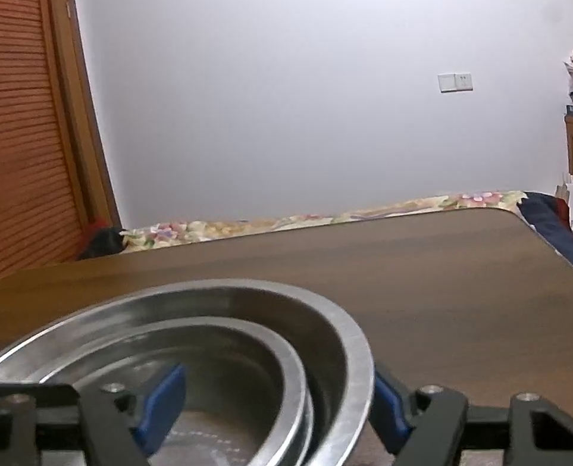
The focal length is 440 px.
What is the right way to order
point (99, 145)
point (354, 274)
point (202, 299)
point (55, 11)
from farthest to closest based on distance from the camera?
point (99, 145), point (55, 11), point (354, 274), point (202, 299)

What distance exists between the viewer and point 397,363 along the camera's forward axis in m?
0.214

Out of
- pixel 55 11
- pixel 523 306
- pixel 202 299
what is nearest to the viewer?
pixel 202 299

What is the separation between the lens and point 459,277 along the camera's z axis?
29.6cm

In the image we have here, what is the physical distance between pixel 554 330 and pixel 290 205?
82.04 inches

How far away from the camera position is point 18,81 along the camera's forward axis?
3.680 ft

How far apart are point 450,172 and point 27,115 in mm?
1850

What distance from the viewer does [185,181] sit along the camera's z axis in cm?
235.2

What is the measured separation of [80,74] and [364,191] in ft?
5.531

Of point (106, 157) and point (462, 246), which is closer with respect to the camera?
point (462, 246)

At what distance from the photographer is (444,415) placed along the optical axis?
0.076m

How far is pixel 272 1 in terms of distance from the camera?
1.999 meters

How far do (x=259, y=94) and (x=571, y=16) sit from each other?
5.584ft

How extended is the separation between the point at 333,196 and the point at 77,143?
50.39 inches

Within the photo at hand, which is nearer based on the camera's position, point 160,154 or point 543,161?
point 543,161

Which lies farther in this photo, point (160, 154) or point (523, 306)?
point (160, 154)

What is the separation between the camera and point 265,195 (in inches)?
90.19

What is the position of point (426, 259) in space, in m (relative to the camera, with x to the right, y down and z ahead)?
(0.111, 0.020, 0.338)

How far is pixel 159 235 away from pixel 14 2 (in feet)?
3.178

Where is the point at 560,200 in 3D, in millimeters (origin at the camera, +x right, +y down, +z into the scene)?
(884, -121, 1224)

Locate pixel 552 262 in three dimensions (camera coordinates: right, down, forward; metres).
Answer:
(0.198, 0.019, 0.284)

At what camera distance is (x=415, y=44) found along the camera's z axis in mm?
1940

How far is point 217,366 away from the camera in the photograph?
6.38 inches
